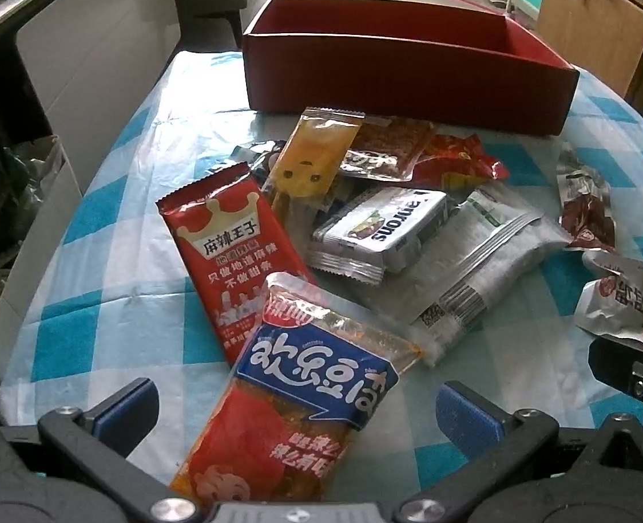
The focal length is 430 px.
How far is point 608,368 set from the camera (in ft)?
0.440

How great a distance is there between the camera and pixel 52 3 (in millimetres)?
337

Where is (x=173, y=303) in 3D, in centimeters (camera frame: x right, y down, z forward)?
(-8.2, 2.3, 22.7)

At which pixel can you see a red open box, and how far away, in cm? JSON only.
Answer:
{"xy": [408, 70], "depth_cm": 30.9}

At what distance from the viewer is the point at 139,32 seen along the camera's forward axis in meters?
0.602

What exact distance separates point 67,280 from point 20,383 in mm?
76

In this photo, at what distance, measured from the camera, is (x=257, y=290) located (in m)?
0.218

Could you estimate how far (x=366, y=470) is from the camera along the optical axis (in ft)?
0.592

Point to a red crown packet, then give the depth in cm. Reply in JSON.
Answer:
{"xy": [231, 254], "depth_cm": 22.6}

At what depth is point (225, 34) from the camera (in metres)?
1.070

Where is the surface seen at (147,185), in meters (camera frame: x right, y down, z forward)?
(-0.125, -0.056, 0.289)

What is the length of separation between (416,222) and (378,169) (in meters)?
0.055

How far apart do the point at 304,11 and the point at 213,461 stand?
0.454 m

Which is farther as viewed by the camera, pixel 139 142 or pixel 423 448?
pixel 139 142

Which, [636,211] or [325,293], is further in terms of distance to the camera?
[636,211]

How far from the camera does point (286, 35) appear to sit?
0.962 feet

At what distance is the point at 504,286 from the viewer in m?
0.222

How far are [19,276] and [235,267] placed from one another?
24.7cm

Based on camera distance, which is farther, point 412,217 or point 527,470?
point 412,217
